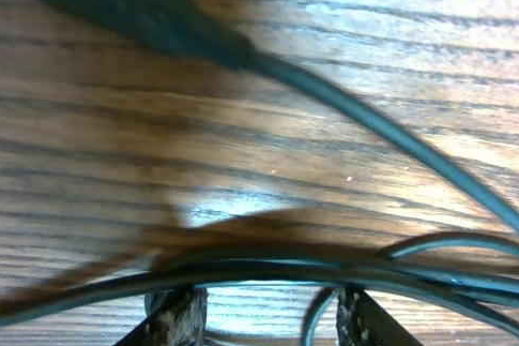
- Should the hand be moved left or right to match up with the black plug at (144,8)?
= left
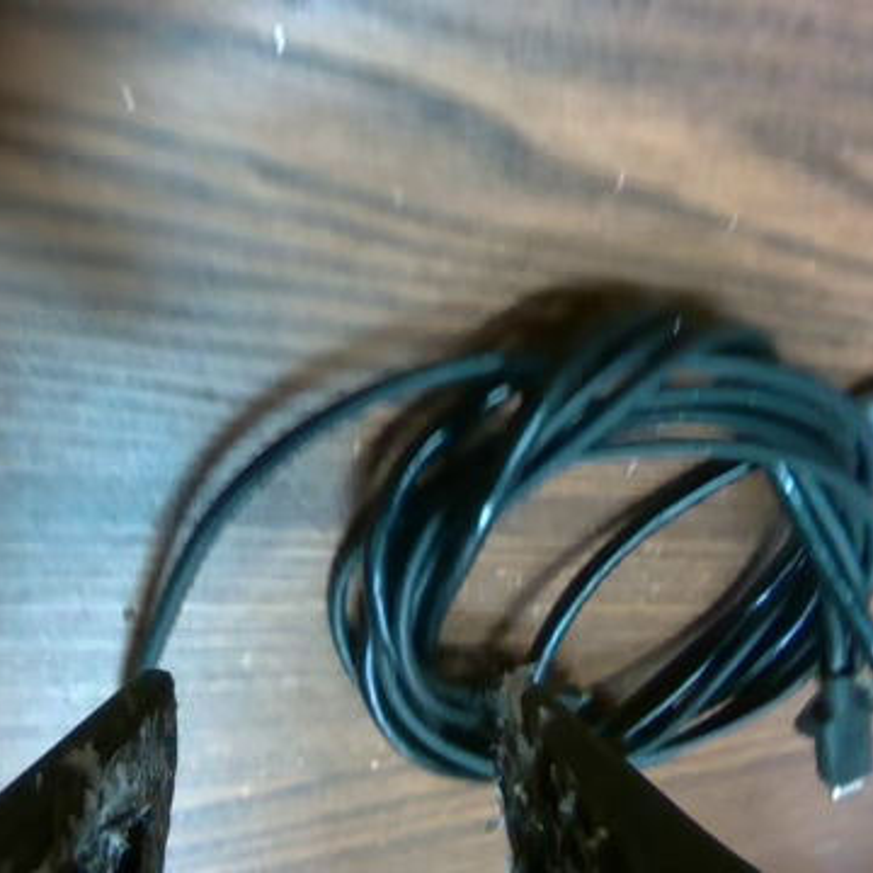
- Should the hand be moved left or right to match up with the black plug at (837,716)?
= right
